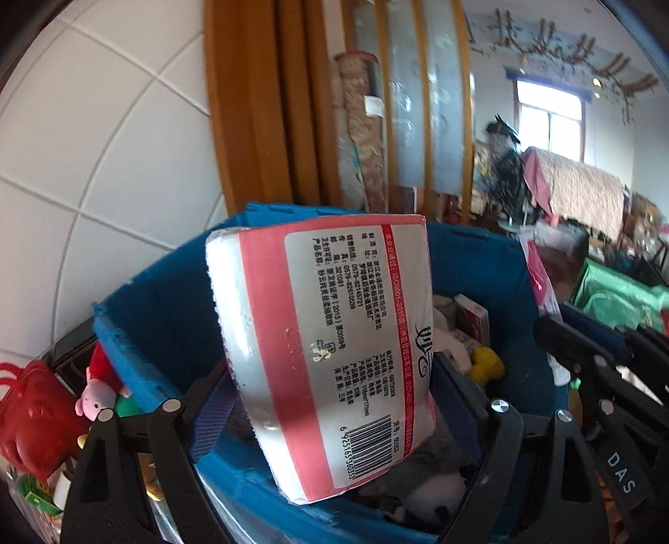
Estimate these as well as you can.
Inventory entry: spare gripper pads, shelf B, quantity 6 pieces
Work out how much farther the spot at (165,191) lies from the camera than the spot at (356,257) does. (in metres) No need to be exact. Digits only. 0.48
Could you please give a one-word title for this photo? Clutter
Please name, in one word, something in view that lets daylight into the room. Window
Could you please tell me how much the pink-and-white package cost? I can't tell what the package cost from this photo.
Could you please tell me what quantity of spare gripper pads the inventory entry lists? The entry lists 6 pieces.
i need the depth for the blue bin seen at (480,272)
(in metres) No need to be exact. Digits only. 0.34
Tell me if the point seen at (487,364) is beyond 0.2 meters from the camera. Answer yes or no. yes
